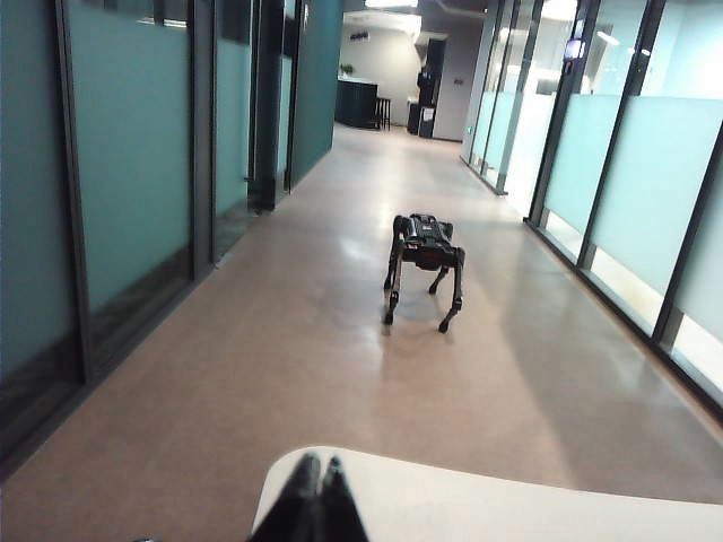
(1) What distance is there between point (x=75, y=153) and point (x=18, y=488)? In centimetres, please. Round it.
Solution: around 92 centimetres
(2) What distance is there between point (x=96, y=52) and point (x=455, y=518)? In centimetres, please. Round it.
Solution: around 172 centimetres
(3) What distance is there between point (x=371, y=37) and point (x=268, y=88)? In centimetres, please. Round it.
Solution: around 395 centimetres
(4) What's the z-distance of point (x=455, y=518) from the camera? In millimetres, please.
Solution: around 397 millimetres
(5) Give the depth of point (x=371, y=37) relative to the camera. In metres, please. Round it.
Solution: around 7.15 metres
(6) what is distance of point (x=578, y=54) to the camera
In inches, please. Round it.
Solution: around 157 inches
